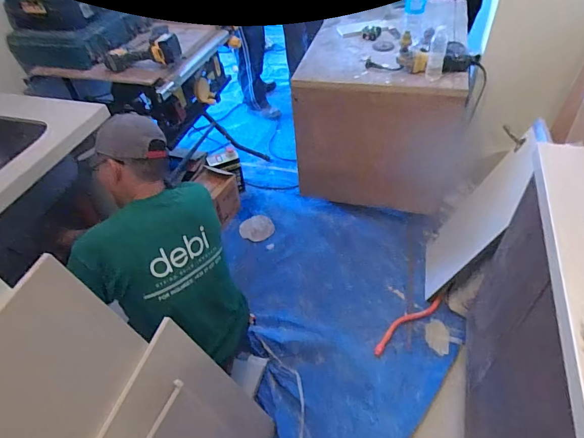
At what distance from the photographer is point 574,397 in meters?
0.582

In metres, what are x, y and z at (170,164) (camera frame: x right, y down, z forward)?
(-0.647, -0.292, 2.092)

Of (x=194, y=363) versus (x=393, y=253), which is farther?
(x=393, y=253)

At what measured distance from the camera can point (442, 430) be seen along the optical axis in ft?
4.388

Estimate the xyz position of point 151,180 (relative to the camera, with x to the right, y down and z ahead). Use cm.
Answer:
(-38.8, -10.7, 108.6)

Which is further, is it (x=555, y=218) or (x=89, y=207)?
(x=89, y=207)

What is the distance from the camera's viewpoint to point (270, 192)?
2.334 meters

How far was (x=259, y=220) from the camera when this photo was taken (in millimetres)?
2166

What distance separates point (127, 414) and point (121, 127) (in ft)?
2.331

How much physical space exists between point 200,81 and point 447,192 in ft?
4.269

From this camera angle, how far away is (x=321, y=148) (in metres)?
1.931

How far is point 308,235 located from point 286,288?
356 mm

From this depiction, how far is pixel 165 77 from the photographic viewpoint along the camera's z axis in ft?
4.992

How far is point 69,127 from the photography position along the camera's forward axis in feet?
4.400

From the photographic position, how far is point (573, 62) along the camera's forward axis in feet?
5.129

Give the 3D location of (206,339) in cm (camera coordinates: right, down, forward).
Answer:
(-24.9, 35.2, 114.2)

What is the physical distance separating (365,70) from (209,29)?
0.774 m

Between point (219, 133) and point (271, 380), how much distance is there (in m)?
1.658

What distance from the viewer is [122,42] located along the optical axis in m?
1.785

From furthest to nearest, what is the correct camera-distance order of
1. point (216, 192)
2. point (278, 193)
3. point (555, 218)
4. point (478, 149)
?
1. point (278, 193)
2. point (216, 192)
3. point (478, 149)
4. point (555, 218)

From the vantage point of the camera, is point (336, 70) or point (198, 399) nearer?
point (198, 399)

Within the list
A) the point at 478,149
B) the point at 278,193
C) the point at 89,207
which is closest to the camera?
the point at 89,207

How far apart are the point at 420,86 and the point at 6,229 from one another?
4.800 ft
